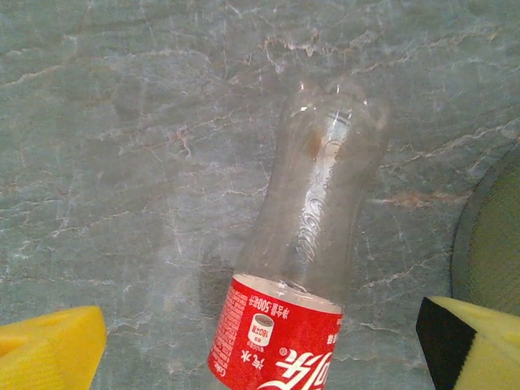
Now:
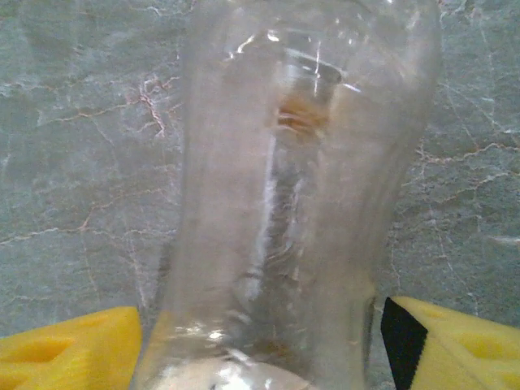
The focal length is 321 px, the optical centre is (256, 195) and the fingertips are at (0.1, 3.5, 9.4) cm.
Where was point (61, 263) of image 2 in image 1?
[130, 232]
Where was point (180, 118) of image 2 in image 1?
[199, 147]
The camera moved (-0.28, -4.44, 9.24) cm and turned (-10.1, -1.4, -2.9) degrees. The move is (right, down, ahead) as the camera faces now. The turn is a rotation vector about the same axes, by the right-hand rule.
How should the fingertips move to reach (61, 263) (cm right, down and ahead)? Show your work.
In image 1: (130, 232)
Lens distortion: small
Without the rotation = (130, 232) rotated by (10.1, 1.4, 2.9) degrees = (139, 169)
Disparity in y = 169 − 263 = -94 px
Pixels from centre = 169 − 195 = -26 px
Depth = (focal length × move down − pixels from centre × move ahead) ÷ disparity = (321 × (-4.44) − (-26) × 9.24) ÷ (-94) = (-1425.24 − (-240.24)) ÷ (-94) = -1185 ÷ (-94) = 12.6 cm
Right of the camera = (x − centre x) × depth ÷ focal length = (61 − 256) × 12.6 ÷ 321 = -7.7 cm
Down from the camera = (y − centre y) × depth ÷ focal length = (263 − 195) × 12.6 ÷ 321 = 2.7 cm
Offset = (right, down, depth) − fingertips = (-7.7, 2.7, 12.6) − (0.1, 3.5, 9.4) = (-7.8, -0.8, 3.2) cm
Between the fingers? no
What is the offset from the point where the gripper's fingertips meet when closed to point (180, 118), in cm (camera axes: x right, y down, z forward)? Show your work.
In image 1: (199, 147)
Lens distortion: small
Without the rotation = (199, 147) rotated by (10.1, 1.4, 2.9) degrees = (209, 84)
Disparity in y = 84 − 118 = -34 px
Pixels from centre = 84 − 195 = -111 px
Depth = (focal length × move down − pixels from centre × move ahead) ÷ disparity = (321 × (-4.44) − (-111) × 9.24) ÷ (-34) = (-1425.24 − (-1025.64)) ÷ (-34) = -399.6 ÷ (-34) = 11.8 cm
Right of the camera = (x − centre x) × depth ÷ focal length = (180 − 256) × 11.8 ÷ 321 = -2.8 cm
Down from the camera = (y − centre y) × depth ÷ focal length = (118 − 195) × 11.8 ÷ 321 = -2.8 cm
Offset = (right, down, depth) − fingertips = (-2.8, -2.8, 11.8) − (0.1, 3.5, 9.4) = (-2.9, -6.3, 2.4) cm
Between the fingers? no
